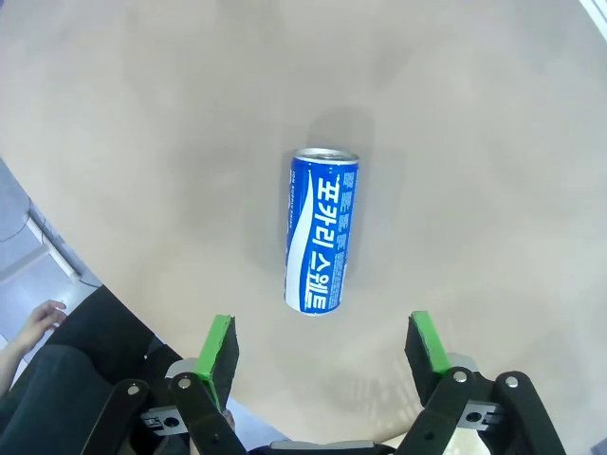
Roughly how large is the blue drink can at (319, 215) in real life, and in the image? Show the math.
True size ≈ 13.7 cm
Edges: (309, 313), (326, 148)
Apparent size = √((326 - 309)² + (313 - 148)²) = 166 px
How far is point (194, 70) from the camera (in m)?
0.27
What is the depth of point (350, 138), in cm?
27.4
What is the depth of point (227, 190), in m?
0.31
